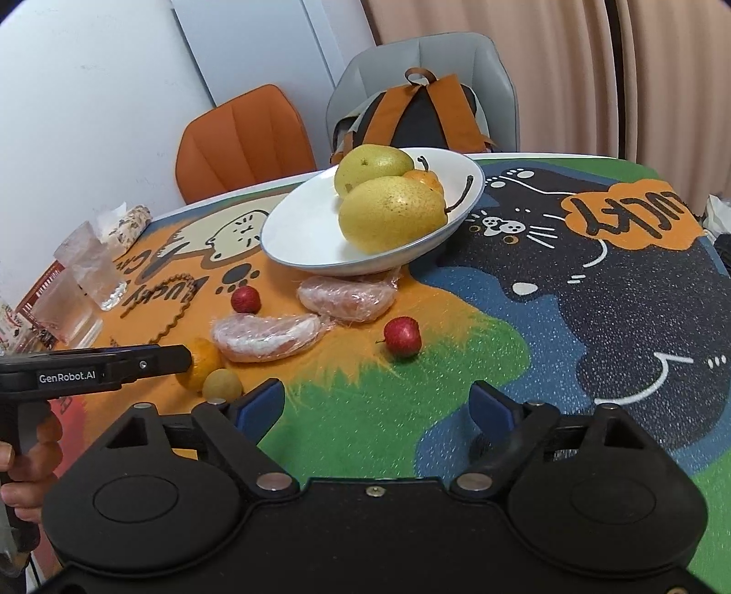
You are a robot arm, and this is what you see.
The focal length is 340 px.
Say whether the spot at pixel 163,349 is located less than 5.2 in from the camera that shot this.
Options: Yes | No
No
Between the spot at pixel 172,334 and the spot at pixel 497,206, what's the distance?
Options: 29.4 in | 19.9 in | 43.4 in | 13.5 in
13.5 in
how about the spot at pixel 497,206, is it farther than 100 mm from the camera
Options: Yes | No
Yes
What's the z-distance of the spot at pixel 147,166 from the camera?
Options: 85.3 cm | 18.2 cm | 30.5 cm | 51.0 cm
85.3 cm
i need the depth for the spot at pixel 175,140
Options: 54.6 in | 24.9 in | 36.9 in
36.9 in
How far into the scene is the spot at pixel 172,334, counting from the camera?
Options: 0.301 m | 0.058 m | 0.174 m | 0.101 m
0.301 m
